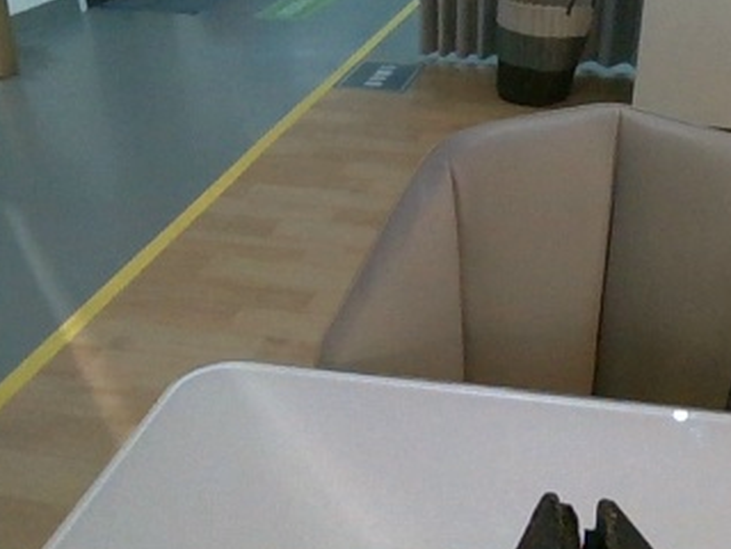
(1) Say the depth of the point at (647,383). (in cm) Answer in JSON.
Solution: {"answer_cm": 77.8}
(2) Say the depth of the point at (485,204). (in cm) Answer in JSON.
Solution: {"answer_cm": 76.5}
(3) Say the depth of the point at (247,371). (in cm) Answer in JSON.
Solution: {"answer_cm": 78.5}
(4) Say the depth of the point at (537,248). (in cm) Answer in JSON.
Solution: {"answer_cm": 76.8}
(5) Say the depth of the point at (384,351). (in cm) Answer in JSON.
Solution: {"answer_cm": 78.6}
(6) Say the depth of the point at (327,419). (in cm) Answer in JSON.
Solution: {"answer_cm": 71.9}
